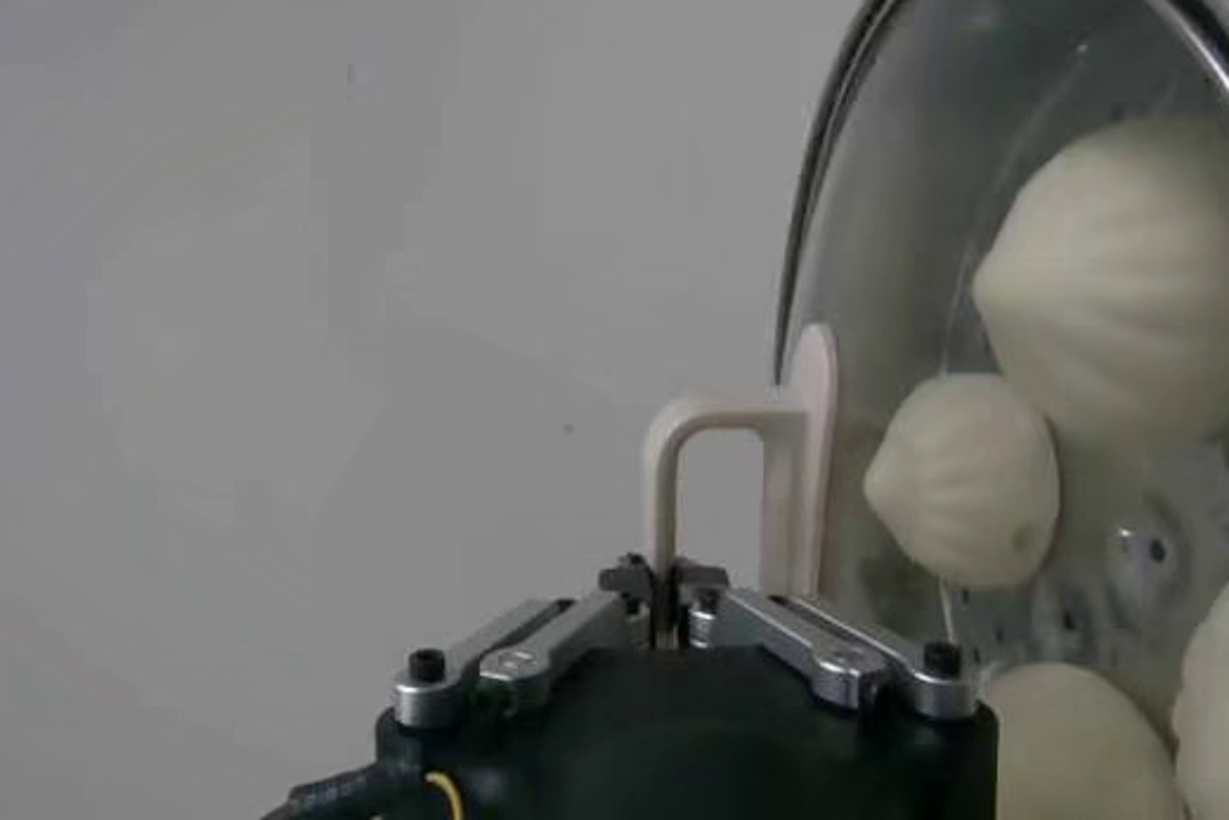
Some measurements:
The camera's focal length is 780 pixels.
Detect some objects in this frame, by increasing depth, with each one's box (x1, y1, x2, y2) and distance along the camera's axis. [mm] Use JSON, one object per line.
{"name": "white steamed bun", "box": [983, 664, 1184, 820], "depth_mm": 205}
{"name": "white steamed bun", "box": [863, 373, 1059, 588], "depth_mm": 254}

